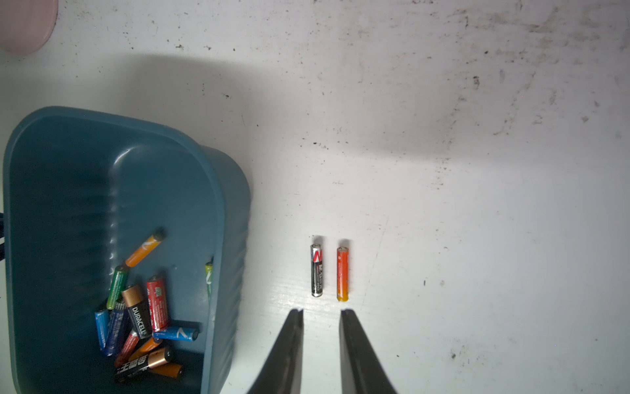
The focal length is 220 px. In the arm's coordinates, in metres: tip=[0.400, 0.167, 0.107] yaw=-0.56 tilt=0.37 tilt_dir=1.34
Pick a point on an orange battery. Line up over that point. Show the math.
Orange battery: at (342, 275)
Spot straight below the gripper: (330, 245)
Offset right in the image ≈ 0.010 m
Offset up in the image ≈ -0.021 m
Image right, in the arm's axes = (cos(yaw), sin(yaw)) = (cos(-0.56), sin(-0.56)) = (0.847, -0.531)
Image up, in the arm's axes = (-sin(yaw), cos(yaw)) = (0.531, 0.847)
Move = offset right × image right + offset up × image up = 0.010 × (0.847, -0.531) + (-0.021) × (0.531, 0.847) = (-0.003, -0.023) m
Goal = tip + move = (0.400, 0.167) + (-0.003, -0.023) = (0.397, 0.144) m
Distance to move = √((-0.003)² + (-0.023)²) = 0.023 m
Lined up before moving (within 0.02 m)? 0.023 ≥ 0.02, so no
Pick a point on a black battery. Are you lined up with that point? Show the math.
Black battery: at (317, 270)
Spot straight below the gripper: (330, 245)
Offset right in the image ≈ -0.011 m
Offset up in the image ≈ -0.019 m
Image right, in the arm's axes = (cos(yaw), sin(yaw)) = (cos(-0.56), sin(-0.56)) = (0.847, -0.531)
Image up, in the arm's axes = (-sin(yaw), cos(yaw)) = (0.531, 0.847)
Move = offset right × image right + offset up × image up = -0.011 × (0.847, -0.531) + (-0.019) × (0.531, 0.847) = (-0.019, -0.010) m
Goal = tip + move = (0.400, 0.167) + (-0.019, -0.010) = (0.381, 0.157) m
Distance to move = √((-0.019)² + (-0.010)²) = 0.021 m
Lined up (within 0.02 m)? 0.021 ≥ 0.02, so no
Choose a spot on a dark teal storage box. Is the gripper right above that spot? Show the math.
Dark teal storage box: at (67, 171)
Spot straight below the gripper: (330, 245)
Offset right in the image ≈ -0.215 m
Offset up in the image ≈ 0.059 m
Image right, in the arm's axes = (cos(yaw), sin(yaw)) = (cos(-0.56), sin(-0.56)) = (0.847, -0.531)
Image up, in the arm's axes = (-sin(yaw), cos(yaw)) = (0.531, 0.847)
Move = offset right × image right + offset up × image up = -0.215 × (0.847, -0.531) + 0.059 × (0.531, 0.847) = (-0.151, 0.164) m
Goal = tip + move = (0.400, 0.167) + (-0.151, 0.164) = (0.249, 0.331) m
Distance to move = √((-0.151)² + 0.164²) = 0.223 m
Lined up (within 0.02 m)? 0.223 ≥ 0.02, so no
